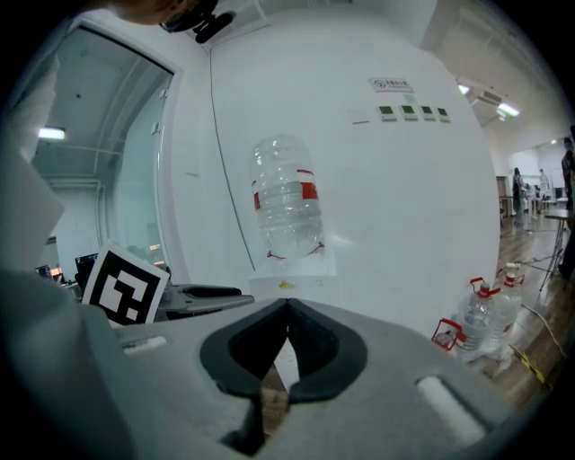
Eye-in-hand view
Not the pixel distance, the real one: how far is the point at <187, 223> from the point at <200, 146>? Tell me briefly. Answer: Around 55.2 cm, point to point.
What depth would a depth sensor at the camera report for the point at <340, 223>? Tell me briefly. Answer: 61.7 cm, roughly.
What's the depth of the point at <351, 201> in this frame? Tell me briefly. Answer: Approximately 59.3 cm.
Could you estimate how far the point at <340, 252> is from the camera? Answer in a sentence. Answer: The depth is 63.1 cm.
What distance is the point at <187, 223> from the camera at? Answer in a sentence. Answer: Its depth is about 68.5 cm.
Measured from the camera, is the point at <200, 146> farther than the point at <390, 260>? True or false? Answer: true
